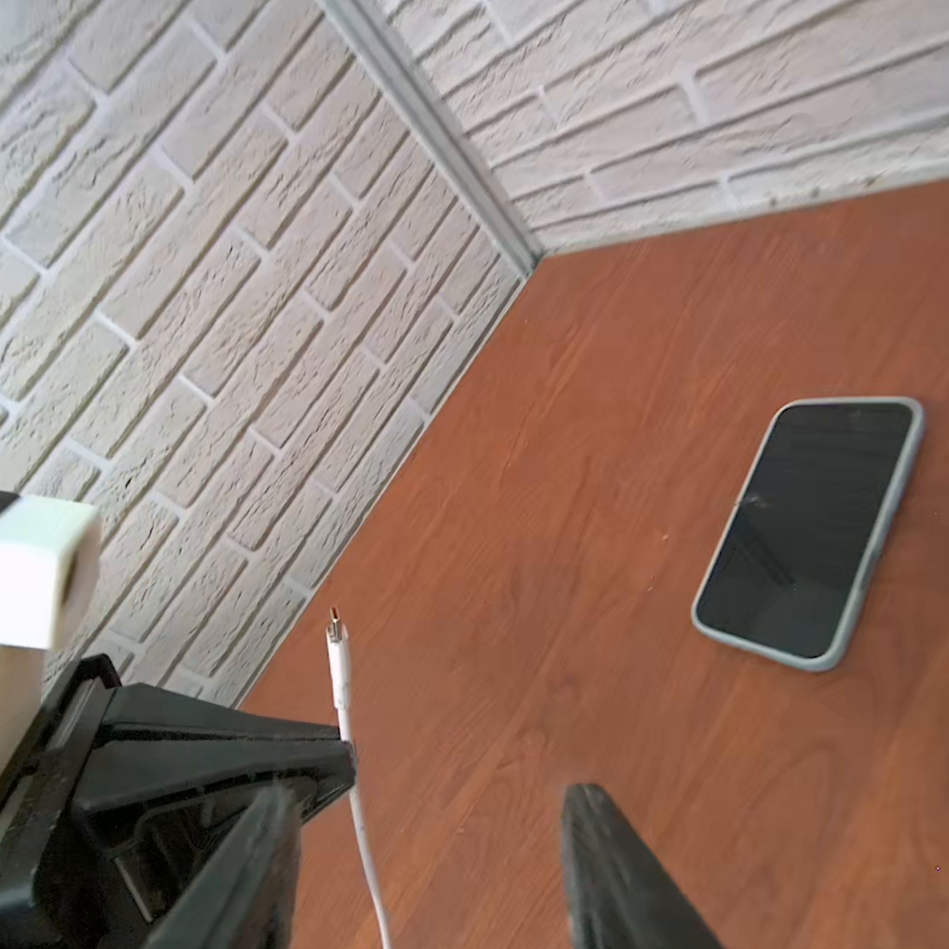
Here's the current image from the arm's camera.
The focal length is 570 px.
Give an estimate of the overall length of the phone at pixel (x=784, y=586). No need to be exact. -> The maximum extent of the phone at pixel (x=784, y=586) is roughly 0.15 m.
